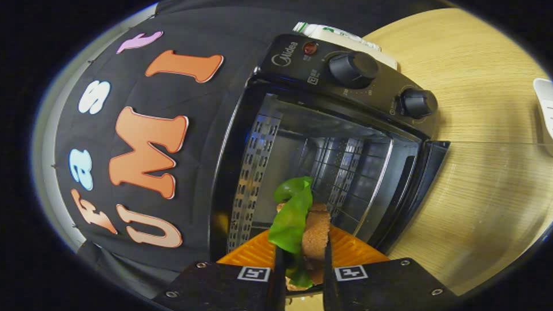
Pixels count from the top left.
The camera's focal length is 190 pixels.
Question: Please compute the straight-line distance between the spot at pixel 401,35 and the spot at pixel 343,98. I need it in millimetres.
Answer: Somewhere around 254 mm.

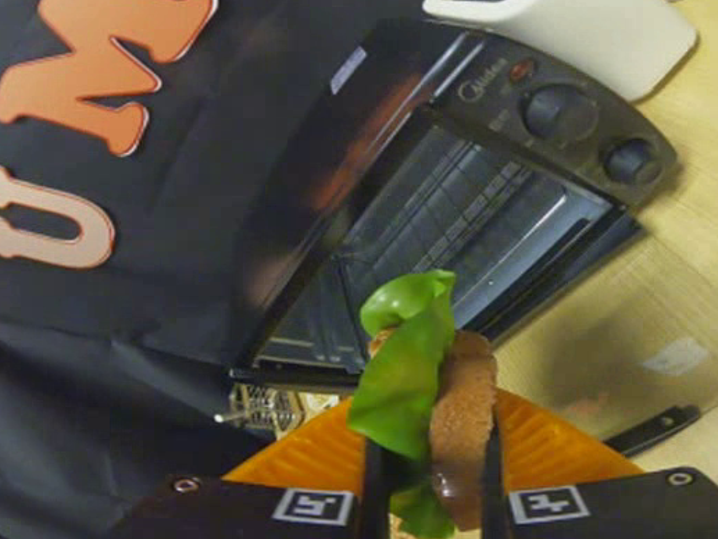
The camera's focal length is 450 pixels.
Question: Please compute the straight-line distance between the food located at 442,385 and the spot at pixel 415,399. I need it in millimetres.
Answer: Somewhere around 10 mm.

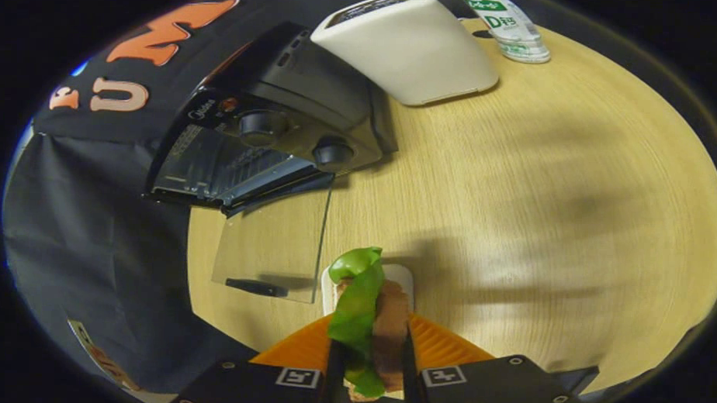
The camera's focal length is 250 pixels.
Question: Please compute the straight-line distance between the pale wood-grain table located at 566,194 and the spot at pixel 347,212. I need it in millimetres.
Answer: Somewhere around 222 mm.

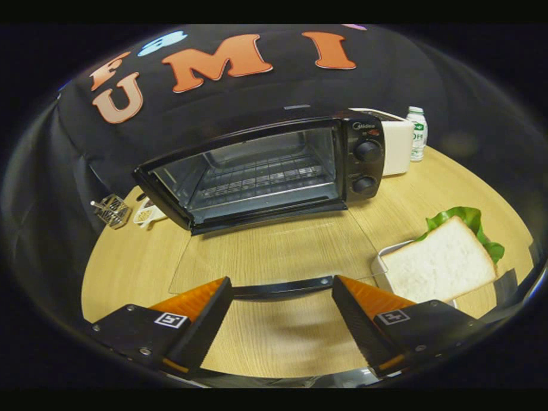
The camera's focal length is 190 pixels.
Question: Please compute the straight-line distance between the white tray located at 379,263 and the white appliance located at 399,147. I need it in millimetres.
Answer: Somewhere around 292 mm.

